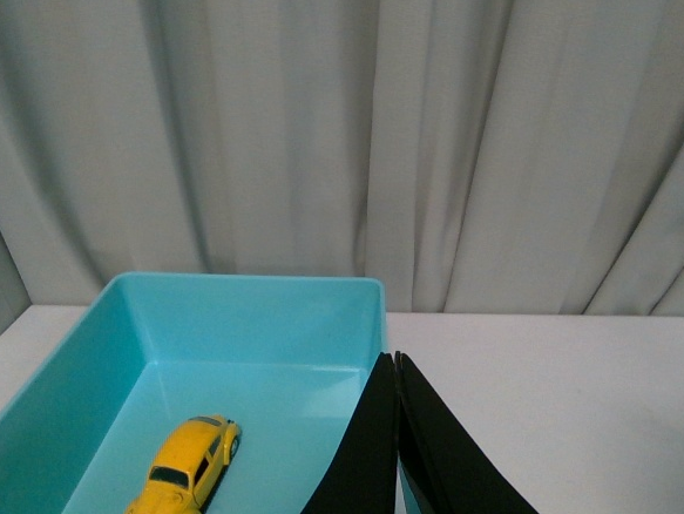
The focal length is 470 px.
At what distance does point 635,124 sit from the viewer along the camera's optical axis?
1.365ft

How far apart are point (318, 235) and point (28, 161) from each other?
28.3cm

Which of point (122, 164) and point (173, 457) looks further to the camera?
point (122, 164)

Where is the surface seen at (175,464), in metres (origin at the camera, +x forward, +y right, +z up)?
(0.322, -0.115, -0.143)

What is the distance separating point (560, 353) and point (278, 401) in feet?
0.98

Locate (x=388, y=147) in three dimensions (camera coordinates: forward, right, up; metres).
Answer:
(0.411, 0.041, 0.096)

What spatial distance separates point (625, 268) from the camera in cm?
49.6

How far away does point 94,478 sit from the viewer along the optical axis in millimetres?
360

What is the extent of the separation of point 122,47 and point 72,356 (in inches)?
9.65

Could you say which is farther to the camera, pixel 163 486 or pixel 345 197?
pixel 345 197

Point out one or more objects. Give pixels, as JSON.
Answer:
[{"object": "turquoise bin", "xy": [250, 310]}]

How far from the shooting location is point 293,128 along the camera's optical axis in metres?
0.41

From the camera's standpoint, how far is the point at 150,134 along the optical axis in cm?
41.1

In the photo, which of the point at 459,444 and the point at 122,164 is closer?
the point at 459,444

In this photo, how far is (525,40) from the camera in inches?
14.31

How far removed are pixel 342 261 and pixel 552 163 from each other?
224 millimetres

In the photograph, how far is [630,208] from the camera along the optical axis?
46.6 cm

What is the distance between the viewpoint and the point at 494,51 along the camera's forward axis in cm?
39.4
